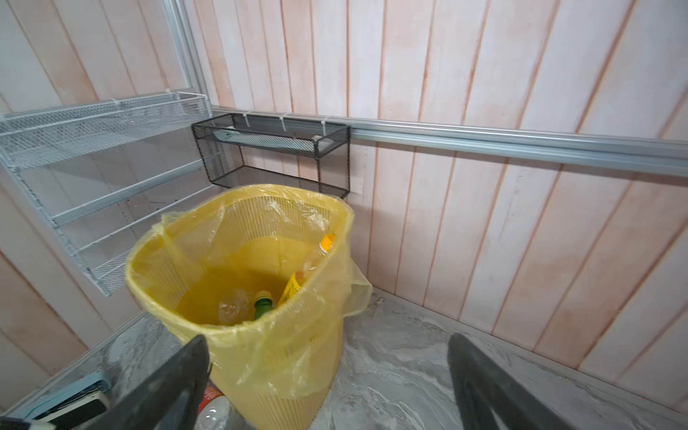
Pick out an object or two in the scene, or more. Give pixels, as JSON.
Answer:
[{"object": "green bottle", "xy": [264, 307]}, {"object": "yellow bottle", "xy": [294, 289]}]

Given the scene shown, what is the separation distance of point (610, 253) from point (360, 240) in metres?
0.43

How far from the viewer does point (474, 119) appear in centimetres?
37.9

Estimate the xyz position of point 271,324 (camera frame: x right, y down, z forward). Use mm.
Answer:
(-48, 91, 206)

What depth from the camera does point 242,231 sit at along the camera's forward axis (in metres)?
0.45

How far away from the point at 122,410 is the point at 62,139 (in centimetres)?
54.6

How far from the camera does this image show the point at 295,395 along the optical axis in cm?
24.8

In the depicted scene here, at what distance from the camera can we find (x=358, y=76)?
44.3 cm

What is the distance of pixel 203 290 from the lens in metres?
0.40

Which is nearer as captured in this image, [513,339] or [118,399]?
[118,399]

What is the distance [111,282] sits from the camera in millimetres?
465

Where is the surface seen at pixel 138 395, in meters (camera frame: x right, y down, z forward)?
(-0.049, 0.045, 0.062)

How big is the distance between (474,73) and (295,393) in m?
0.46

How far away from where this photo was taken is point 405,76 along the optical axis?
1.323ft

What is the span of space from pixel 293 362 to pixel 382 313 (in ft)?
1.15

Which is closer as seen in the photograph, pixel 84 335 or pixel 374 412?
pixel 374 412

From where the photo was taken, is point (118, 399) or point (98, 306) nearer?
point (118, 399)

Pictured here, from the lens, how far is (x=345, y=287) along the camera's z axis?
0.30 m
